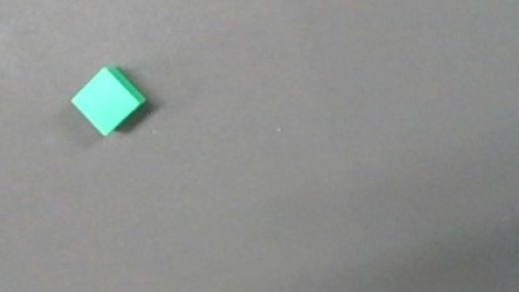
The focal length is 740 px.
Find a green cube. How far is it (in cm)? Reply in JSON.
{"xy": [109, 98], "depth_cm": 54.9}
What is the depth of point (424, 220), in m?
0.574
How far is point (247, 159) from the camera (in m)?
0.572
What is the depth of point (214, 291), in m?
0.593
